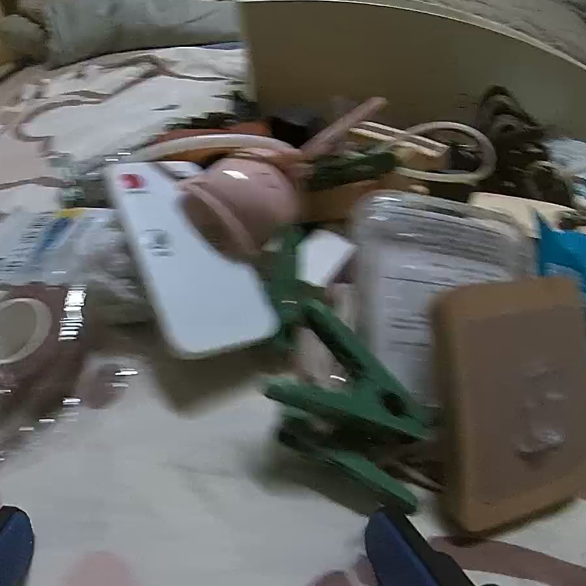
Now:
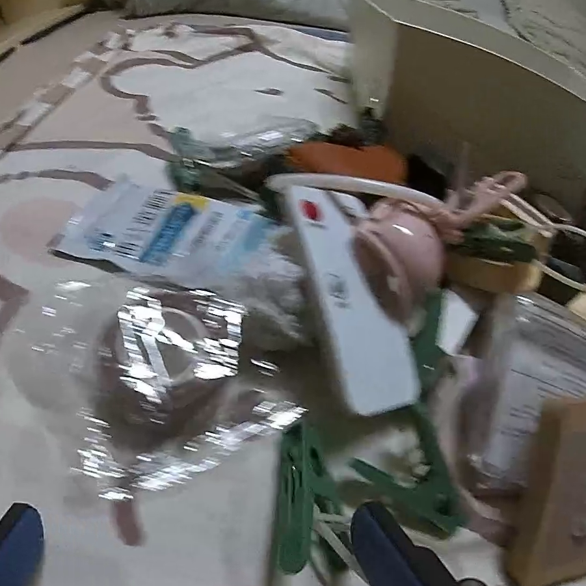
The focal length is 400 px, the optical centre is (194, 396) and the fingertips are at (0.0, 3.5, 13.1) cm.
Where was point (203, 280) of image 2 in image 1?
[67, 276]
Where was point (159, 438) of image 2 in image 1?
[5, 415]
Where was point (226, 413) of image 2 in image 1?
[84, 386]
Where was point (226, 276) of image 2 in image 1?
[71, 262]
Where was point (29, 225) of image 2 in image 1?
out of view
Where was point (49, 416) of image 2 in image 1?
out of view
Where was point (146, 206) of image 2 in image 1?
[30, 227]
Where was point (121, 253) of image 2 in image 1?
[7, 271]
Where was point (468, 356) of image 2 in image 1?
[343, 283]
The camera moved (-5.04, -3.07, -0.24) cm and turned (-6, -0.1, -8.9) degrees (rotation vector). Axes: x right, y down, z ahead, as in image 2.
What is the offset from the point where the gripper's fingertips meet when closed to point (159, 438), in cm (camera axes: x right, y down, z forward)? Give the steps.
Same point in image 1: (5, 415)
Lens distortion: too large to triangulate
Depth by eye ≈ 13.8 cm
Right of the camera = (x - centre x) * depth / focal length = (159 - 194) * 13.8 / 400 = -1.2 cm
Down from the camera = (y - centre y) * depth / focal length = (438 - 396) * 13.8 / 400 = 1.4 cm
Offset = (right, down, depth) - fingertips = (-1.2, 1.4, 13.8) - (0.0, 3.5, 13.1) = (-1.2, -2.1, 0.7) cm
Would closing now pinch that exact spot? maybe
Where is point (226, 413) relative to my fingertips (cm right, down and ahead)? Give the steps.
Same point in image 1: (84, 386)
Lens distortion: small
Without the rotation = (84, 386) rotated by (6, 0.1, 8.9) degrees = (90, 327)
Shift in x = 90 - 226 = -136 px
Pixels from centre = 90 - 194 = -104 px
Depth = (focal length * move right - pixels from centre * move ahead) / shift = (400 * (-5.04) - (-104) * (-0.24)) / (-136) = (-2016 - 24.96) / (-136) = -2040.96 / (-136) = 15.0 cm
Right of the camera = (x - centre x) * depth / focal length = (226 - 194) * 15.0 / 400 = 1.2 cm
Down from the camera = (y - centre y) * depth / focal length = (413 - 396) * 15.0 / 400 = 0.6 cm
Offset = (right, down, depth) - fingertips = (1.2, 0.6, 15.0) - (0.0, 3.5, 13.1) = (1.2, -2.9, 1.9) cm
Would closing now pinch that exact spot? no
